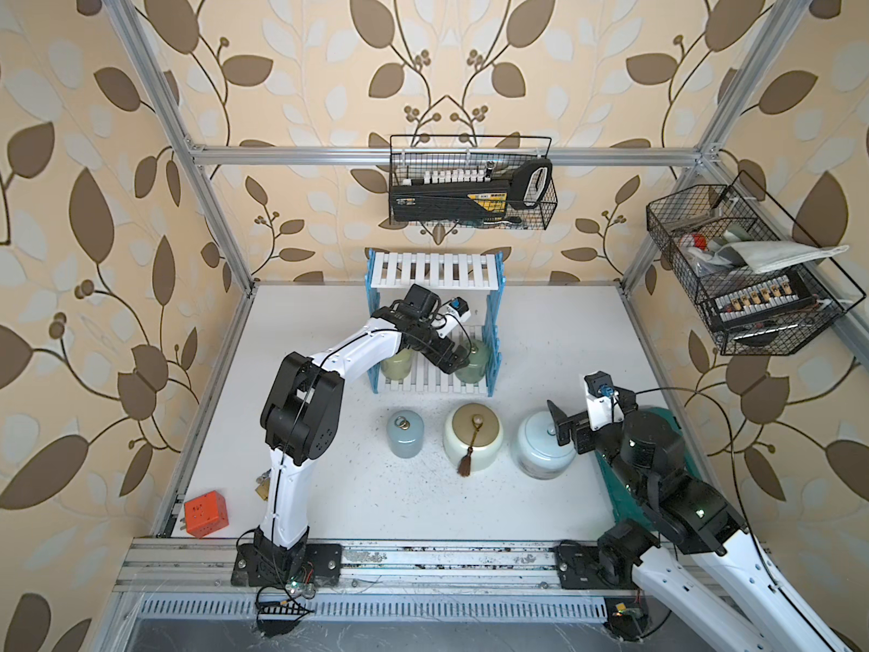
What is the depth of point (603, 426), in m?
0.624
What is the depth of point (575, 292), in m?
1.222
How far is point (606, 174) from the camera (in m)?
0.981
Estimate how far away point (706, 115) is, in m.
0.874
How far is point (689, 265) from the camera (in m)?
0.734
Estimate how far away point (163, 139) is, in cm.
88.8
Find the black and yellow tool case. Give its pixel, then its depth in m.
(528, 188), 0.884 m
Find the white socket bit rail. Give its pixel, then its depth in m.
(430, 177), 0.845 m
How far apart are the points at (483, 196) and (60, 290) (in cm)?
75.3
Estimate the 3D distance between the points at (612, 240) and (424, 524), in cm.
90.3
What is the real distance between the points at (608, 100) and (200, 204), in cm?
98.6
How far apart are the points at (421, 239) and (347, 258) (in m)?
0.233
